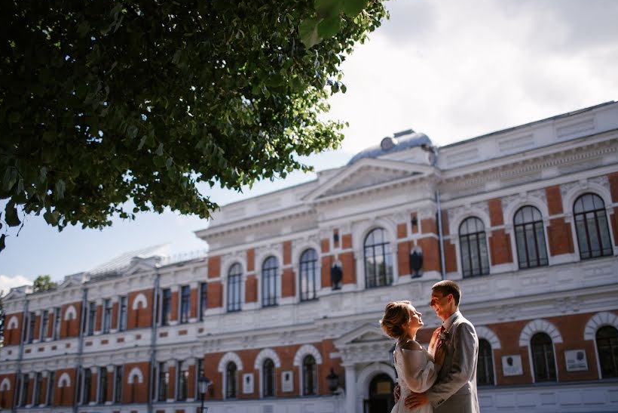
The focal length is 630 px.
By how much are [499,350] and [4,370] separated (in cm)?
3083

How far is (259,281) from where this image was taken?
26934 mm

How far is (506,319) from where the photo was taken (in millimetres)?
20207

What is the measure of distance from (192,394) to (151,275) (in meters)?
6.80

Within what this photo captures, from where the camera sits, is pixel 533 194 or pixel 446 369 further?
pixel 533 194

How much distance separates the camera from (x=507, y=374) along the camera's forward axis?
19680 millimetres

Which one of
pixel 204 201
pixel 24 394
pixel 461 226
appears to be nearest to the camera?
pixel 204 201

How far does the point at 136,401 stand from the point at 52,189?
23.6 m

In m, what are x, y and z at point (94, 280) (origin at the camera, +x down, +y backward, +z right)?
(4.20, -35.78, -12.20)

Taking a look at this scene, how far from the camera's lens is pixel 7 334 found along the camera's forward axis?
129 ft

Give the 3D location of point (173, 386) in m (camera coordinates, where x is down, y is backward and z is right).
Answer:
(8.46, -29.66, -6.38)

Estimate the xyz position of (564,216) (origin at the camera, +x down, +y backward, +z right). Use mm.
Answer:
(312, -19976, 8112)

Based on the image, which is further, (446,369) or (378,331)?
(378,331)

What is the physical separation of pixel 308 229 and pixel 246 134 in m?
15.1

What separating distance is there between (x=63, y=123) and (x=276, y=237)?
1947cm

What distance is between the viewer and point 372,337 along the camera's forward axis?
2204 centimetres

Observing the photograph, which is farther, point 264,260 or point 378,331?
point 264,260

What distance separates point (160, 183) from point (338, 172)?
45.6 ft

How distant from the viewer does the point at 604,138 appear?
19374 mm

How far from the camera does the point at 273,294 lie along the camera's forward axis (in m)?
26.5

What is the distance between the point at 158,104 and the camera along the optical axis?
9.02m

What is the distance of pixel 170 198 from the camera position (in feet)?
38.7

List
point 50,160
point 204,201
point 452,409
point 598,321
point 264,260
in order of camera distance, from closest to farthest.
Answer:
point 452,409 < point 50,160 < point 204,201 < point 598,321 < point 264,260
